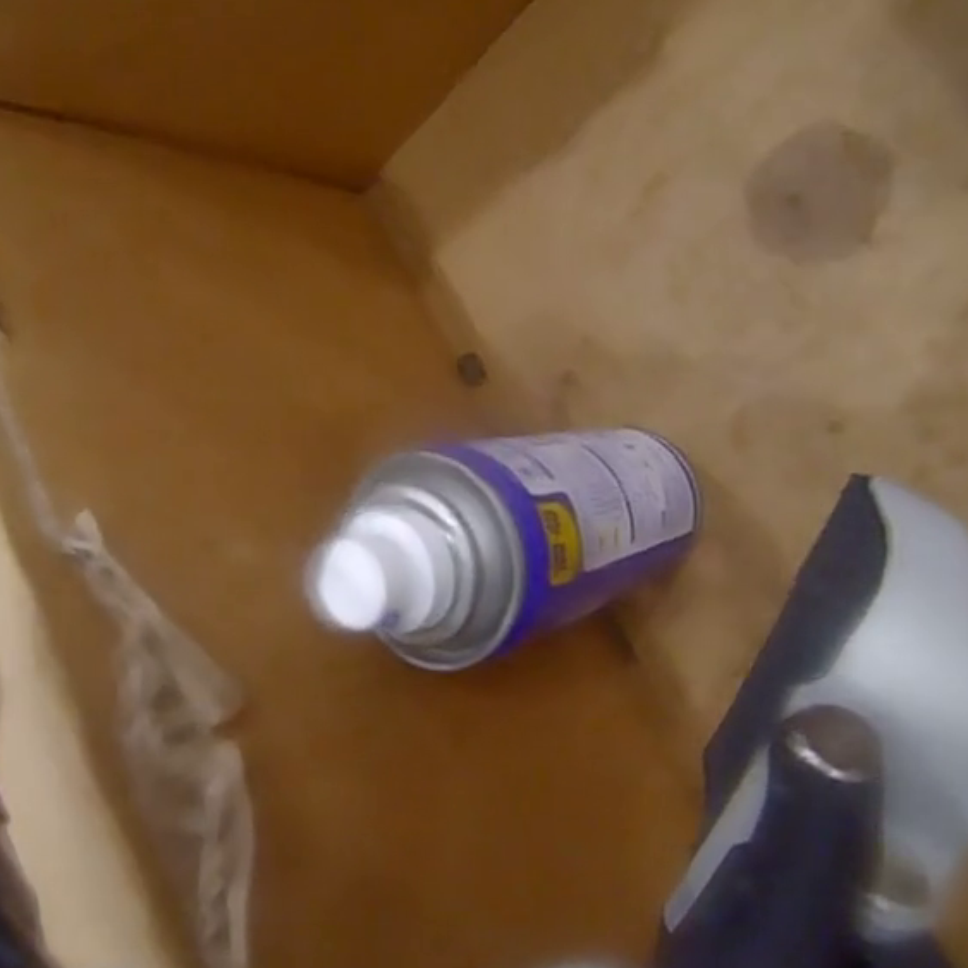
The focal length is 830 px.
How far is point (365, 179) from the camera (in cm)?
27.1
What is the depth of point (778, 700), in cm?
7.7
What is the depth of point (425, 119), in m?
0.26
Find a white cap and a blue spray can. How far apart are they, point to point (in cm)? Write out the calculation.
White cap: at (387, 575), depth: about 14.7 cm
Blue spray can: at (465, 549), depth: about 14.8 cm
Difference in the image plane: about 1.5 cm
Depth difference = 14.8 - 14.7 = 0.1 cm
Distance = sqrt(difference in the image plane^2 + depth difference^2) = sqrt(1.5^2 + 0.1^2) = 1.5 cm
